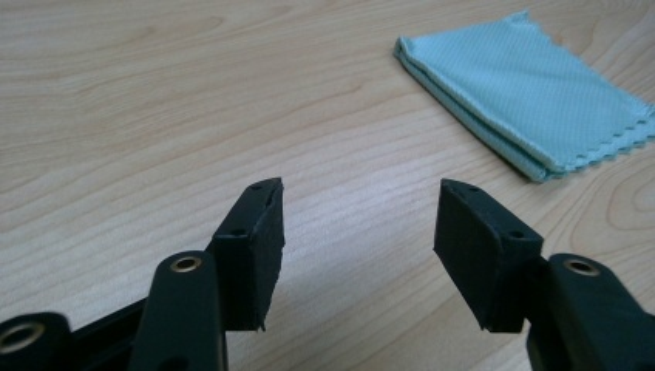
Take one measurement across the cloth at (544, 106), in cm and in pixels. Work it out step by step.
Actual size: about 12.9 cm
Endpoints: (443, 32), (613, 157)
Size in pixels = sqrt((613 - 443)^2 + (157 - 32)^2) = 211 px
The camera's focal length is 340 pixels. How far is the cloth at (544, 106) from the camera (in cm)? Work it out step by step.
Distance = focal length * actual size / size in pixels = 340 * 12.9 / 211 = 20.8 cm
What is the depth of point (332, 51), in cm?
21.1
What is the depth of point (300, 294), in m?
0.120
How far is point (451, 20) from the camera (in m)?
0.254
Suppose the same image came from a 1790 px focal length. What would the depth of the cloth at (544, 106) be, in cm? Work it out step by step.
Distance = focal length * actual size / size in pixels = 1790 * 12.9 / 211 = 109.4 cm
